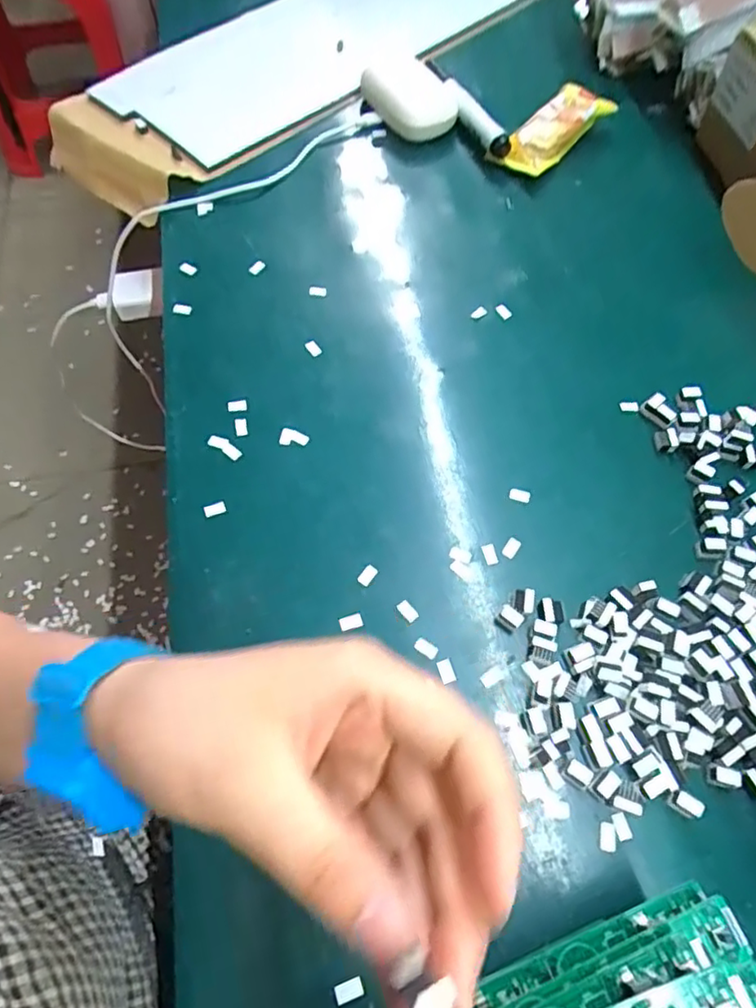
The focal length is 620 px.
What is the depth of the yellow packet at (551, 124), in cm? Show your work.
Edges: (506, 169), (593, 93)
Physical size ~ 9.7 cm
Size in the image = sqrt((593 - 506)**2 + (169 - 93)**2) = 116 px
Depth = focal length * physical size / size in the image = 620 * 9.7 / 116 = 51.8 cm
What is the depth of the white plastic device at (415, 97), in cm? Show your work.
Edges: (369, 65), (447, 132)
Physical size ~ 8.9 cm
Size in the image = sqrt((447 - 369)**2 + (132 - 65)**2) = 103 px
Depth = focal length * physical size / size in the image = 620 * 8.9 / 103 = 53.6 cm
